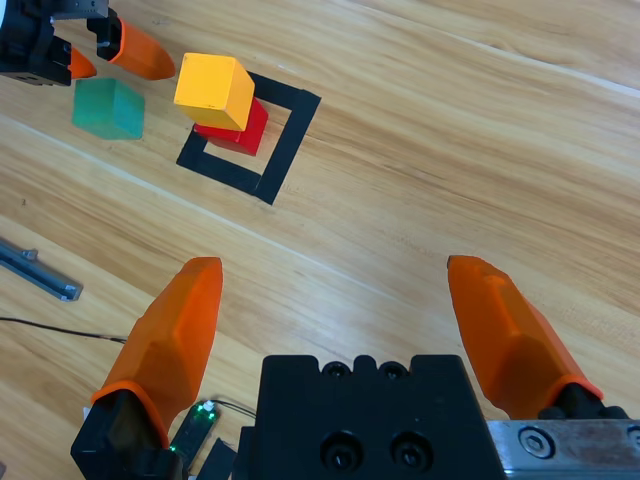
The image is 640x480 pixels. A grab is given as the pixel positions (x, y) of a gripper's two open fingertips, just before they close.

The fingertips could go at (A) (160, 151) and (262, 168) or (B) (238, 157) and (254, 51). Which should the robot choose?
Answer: B

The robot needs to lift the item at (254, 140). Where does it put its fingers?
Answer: [[178, 113], [271, 92]]

